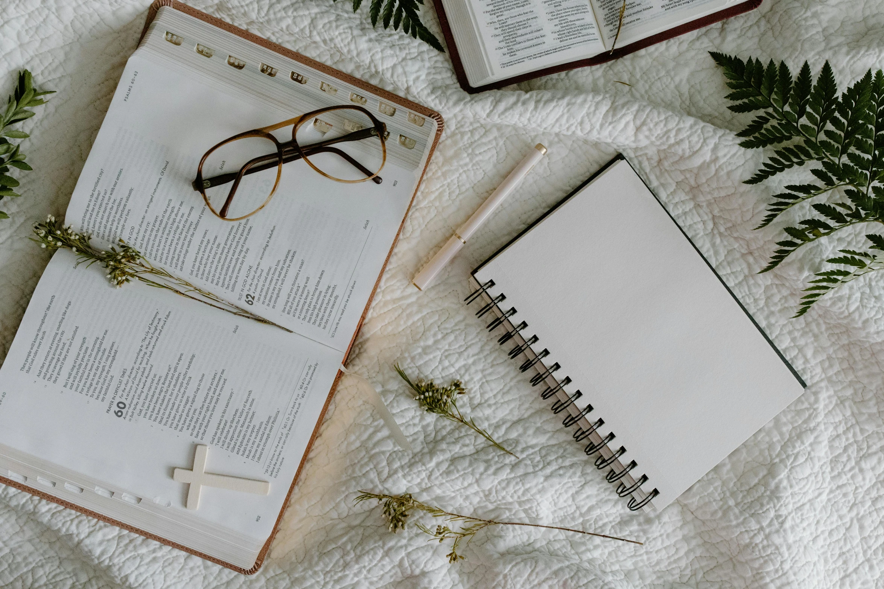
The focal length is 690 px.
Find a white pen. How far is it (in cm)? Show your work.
Location: (476, 219)
Endpoints: (416, 286), (544, 147)
Apparent size = √((544 - 416)² + (286 - 147)²) = 189 px
Real size ≈ 13.5 cm
Distance = focal length · real size / apparent size = 690 · 13.5 / 189 = 49.3 cm
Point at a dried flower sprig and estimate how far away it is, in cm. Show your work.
Location: (444, 533)
Endpoints: (354, 501), (640, 544)
Apparent size = √((640 - 354)² + (544 - 501)²) = 289 px
Real size ≈ 20.5 cm
Distance = focal length · real size / apparent size = 690 · 20.5 / 289 = 48.9 cm
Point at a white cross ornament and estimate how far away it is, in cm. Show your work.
Location: (213, 479)
Endpoints: (172, 473), (269, 489)
Apparent size = √((269 - 172)² + (489 - 473)²) = 98 px
Real size ≈ 6.7 cm
Distance = focal length · real size / apparent size = 690 · 6.7 / 98 = 47.2 cm
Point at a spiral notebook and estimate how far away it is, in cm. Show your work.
Location: (634, 338)
Endpoints: (541, 219), (724, 458)
Apparent size = √((724 - 541)² + (458 - 219)²) = 301 px
Real size ≈ 21.6 cm
Distance = focal length · real size / apparent size = 690 · 21.6 / 301 = 49.5 cm
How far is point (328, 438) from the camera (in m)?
0.51
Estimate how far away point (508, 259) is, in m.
0.49
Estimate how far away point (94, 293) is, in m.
0.47
